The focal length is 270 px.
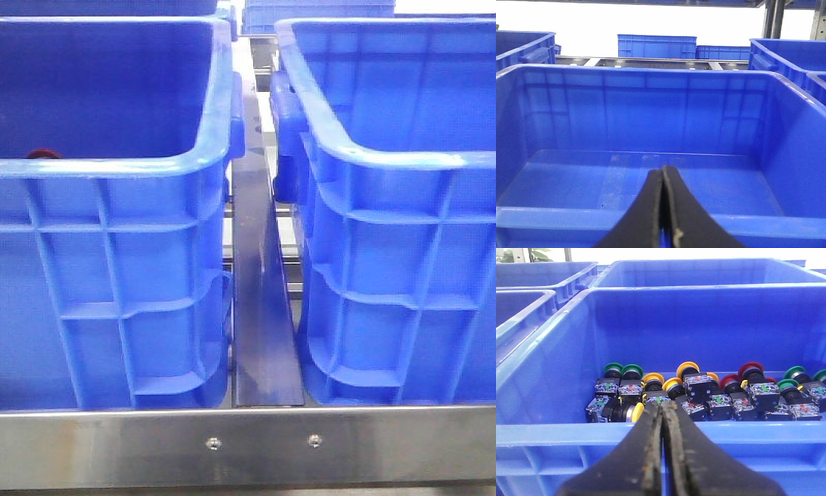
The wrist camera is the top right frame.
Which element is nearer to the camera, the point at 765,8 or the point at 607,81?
the point at 607,81

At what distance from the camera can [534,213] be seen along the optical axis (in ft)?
0.514

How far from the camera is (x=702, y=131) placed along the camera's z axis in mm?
451

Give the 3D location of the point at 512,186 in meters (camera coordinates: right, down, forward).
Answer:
(-0.215, 0.090, 0.394)

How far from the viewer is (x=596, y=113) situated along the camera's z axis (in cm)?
44.6

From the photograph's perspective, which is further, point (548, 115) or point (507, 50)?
point (507, 50)

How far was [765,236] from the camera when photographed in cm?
15.1

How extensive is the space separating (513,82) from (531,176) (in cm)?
14.5

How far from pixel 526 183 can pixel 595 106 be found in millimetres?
152

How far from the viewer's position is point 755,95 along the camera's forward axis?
0.420 meters

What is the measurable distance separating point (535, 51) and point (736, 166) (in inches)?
18.57

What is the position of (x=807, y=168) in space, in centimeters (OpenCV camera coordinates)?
(16.6, 5.0, 30.8)

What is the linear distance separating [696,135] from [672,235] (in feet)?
1.269

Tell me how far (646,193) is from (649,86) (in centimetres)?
33.8

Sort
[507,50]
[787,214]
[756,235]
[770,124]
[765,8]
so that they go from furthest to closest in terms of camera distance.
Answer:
[765,8]
[507,50]
[770,124]
[787,214]
[756,235]

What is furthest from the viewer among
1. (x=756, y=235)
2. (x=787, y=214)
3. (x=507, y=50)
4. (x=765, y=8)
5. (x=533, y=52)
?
(x=765, y=8)

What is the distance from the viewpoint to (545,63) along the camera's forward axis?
66.0cm

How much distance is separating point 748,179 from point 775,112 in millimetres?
111

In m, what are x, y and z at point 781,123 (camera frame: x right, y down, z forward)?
(0.167, -0.001, 0.372)

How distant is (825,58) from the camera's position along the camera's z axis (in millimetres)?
691

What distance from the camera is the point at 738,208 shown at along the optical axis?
36.6cm

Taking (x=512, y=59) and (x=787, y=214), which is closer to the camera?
(x=787, y=214)

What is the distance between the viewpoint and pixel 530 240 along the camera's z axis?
174 millimetres
